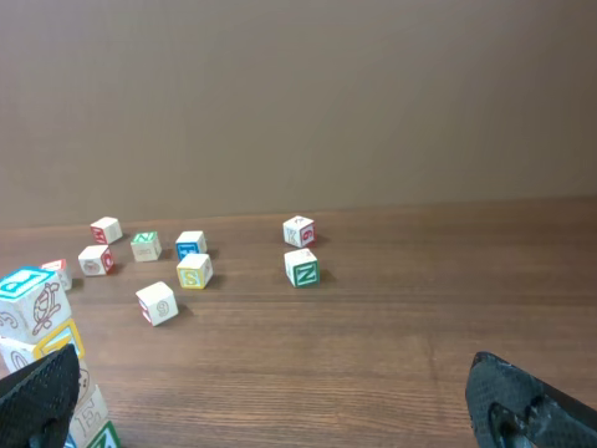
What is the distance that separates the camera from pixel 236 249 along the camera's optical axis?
544 millimetres

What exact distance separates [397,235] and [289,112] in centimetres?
23.1

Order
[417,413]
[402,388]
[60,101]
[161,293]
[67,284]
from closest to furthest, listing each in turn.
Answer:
[417,413]
[402,388]
[161,293]
[67,284]
[60,101]

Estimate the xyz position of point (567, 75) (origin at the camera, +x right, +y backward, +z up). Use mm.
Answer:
(350, -543, 194)

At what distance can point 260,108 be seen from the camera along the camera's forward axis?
581 mm

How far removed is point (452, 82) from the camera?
554mm

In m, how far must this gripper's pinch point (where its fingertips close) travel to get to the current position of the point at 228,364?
0.280

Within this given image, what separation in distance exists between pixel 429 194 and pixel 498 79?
0.180 meters

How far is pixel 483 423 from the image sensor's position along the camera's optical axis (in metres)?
0.091

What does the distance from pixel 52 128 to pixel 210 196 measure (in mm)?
269

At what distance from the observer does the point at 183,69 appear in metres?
0.561

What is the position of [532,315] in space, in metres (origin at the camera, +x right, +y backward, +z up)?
(0.216, -0.384, -0.084)

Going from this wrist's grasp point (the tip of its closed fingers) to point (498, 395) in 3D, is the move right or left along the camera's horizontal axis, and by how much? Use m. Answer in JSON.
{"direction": "right", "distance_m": 0.047}

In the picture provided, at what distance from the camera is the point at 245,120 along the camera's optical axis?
0.589m

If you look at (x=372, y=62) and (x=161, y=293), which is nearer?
(x=161, y=293)

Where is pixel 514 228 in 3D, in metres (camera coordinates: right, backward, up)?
(0.278, -0.537, -0.006)

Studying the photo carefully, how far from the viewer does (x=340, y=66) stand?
21.70 inches

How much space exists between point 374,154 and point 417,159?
0.062 meters

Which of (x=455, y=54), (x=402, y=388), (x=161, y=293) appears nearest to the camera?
(x=402, y=388)

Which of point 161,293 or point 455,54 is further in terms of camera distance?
point 455,54

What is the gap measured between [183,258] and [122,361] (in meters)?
0.177

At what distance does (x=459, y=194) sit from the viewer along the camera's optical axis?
62.4 cm

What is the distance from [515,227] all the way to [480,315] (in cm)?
20.5

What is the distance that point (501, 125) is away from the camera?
57.5 cm

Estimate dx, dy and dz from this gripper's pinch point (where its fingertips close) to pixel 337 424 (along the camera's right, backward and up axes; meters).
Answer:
(0.034, -0.199, -0.111)

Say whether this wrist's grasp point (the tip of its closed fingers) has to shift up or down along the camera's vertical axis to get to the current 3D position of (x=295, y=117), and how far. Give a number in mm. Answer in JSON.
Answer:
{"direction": "up", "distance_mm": 188}
